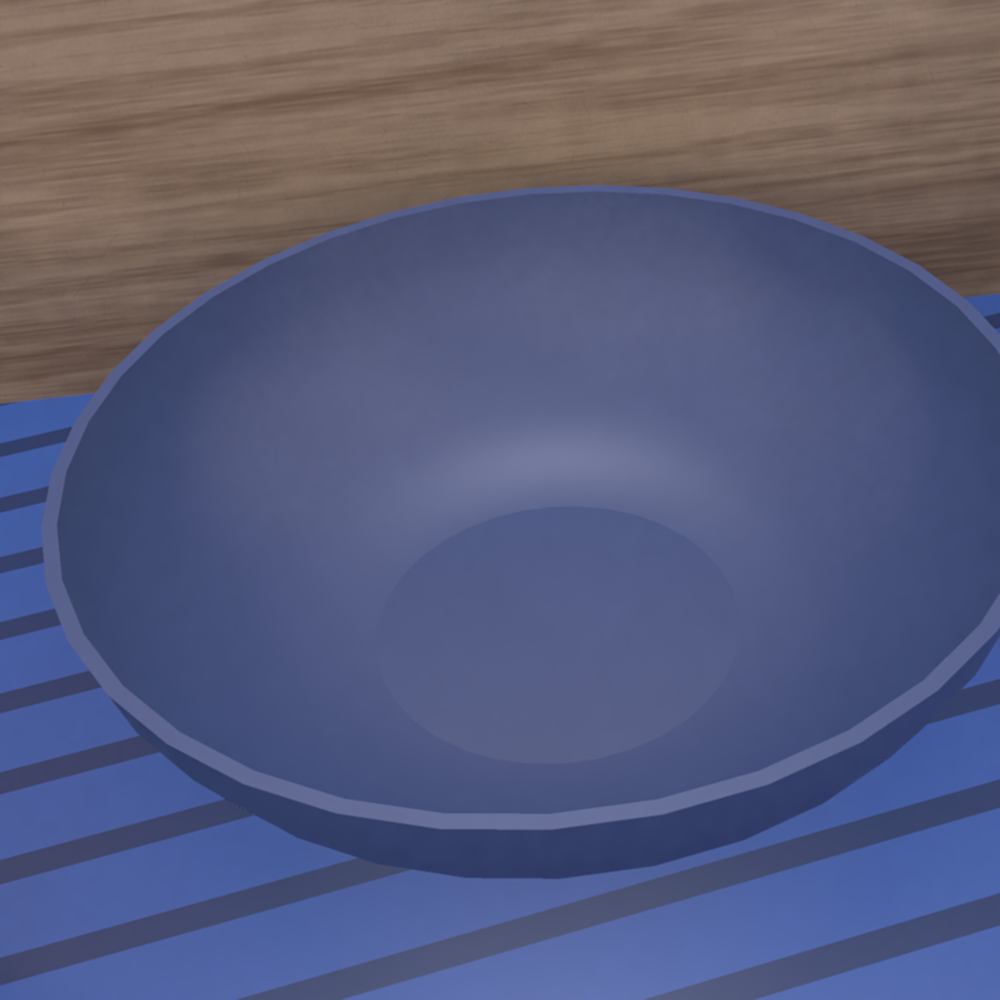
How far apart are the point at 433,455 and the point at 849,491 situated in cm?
10.0

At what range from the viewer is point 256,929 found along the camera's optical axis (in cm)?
30.8

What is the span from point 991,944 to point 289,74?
249 millimetres

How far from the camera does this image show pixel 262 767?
311mm

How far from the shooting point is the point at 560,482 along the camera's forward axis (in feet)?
1.285

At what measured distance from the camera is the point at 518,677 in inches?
13.60

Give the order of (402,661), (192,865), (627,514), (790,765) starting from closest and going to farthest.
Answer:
1. (790,765)
2. (192,865)
3. (402,661)
4. (627,514)

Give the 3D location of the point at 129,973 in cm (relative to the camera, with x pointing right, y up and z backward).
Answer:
(-6.9, -8.8, -30.3)

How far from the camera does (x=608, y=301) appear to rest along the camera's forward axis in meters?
0.401

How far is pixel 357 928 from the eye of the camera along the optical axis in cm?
30.6

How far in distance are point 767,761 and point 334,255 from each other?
161 mm

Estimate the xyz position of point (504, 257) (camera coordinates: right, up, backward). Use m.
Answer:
(0.001, 0.060, -0.402)

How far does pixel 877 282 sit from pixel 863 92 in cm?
6.6

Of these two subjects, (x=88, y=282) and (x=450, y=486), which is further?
(x=88, y=282)

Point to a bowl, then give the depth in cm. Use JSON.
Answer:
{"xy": [540, 527], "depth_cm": 38.1}

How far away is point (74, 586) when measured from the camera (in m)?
0.309

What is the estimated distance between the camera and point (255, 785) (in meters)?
0.260
